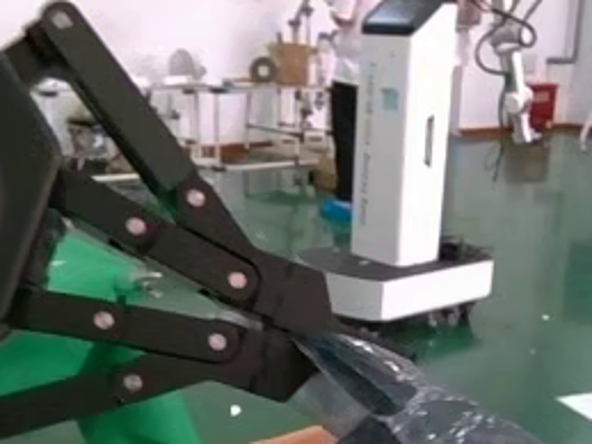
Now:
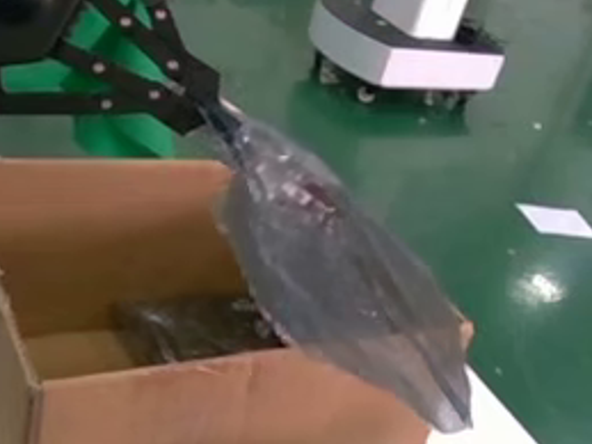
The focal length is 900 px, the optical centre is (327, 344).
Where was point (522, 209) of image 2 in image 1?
[565, 402]
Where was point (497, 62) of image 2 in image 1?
[488, 268]
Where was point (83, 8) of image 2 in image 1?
[53, 223]
